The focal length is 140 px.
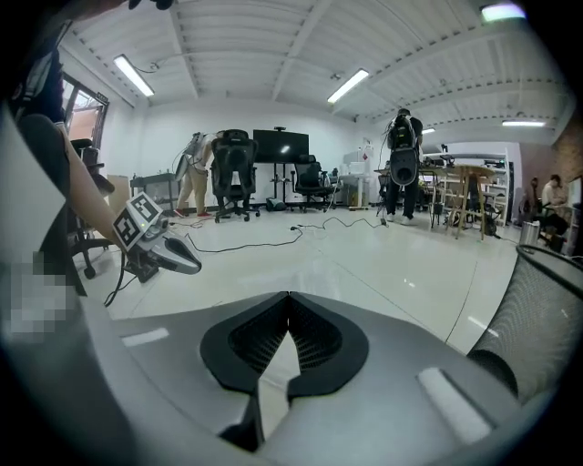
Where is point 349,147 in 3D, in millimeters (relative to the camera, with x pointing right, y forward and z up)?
(1752, 3588, 2430)

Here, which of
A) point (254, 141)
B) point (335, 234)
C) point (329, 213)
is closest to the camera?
point (335, 234)

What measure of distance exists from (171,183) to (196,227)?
6.516 ft

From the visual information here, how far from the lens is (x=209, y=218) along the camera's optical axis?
189.2 cm

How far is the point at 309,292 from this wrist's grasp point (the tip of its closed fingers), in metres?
0.36

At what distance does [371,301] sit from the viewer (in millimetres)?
358

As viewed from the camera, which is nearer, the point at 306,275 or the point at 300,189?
the point at 306,275

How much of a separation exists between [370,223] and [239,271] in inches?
59.50

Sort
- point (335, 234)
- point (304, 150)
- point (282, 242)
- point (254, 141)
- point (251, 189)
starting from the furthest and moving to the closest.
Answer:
point (304, 150), point (251, 189), point (254, 141), point (335, 234), point (282, 242)

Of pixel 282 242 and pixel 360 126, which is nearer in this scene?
pixel 282 242

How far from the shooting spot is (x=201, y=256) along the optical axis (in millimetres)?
677

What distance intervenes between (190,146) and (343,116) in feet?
13.68

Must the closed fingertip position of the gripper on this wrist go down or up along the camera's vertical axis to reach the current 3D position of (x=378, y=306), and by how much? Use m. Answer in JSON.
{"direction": "down", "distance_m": 0.177}

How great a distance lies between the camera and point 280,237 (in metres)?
1.03

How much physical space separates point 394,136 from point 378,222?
3.518 ft

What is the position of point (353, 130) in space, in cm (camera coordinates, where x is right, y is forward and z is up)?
(196.6, 352.5, 307.0)

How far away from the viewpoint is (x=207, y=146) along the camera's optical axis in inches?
67.66

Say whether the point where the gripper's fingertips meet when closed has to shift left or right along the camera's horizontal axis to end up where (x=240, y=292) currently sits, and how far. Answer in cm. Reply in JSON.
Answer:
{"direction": "left", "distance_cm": 15.9}

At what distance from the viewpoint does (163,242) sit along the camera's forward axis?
0.716ft

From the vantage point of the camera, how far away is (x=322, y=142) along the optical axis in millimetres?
3308

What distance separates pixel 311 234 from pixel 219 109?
3.54 meters

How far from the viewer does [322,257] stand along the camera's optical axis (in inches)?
27.10

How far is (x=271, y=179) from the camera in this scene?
9.319ft

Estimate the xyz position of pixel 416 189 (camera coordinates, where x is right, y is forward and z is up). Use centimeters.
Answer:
(145.6, 122.6, 45.2)

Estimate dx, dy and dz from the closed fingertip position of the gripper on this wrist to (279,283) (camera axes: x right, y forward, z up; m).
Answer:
(-0.035, 0.367, -0.145)

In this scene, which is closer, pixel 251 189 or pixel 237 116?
pixel 251 189

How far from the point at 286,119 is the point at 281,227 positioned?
3.14 metres
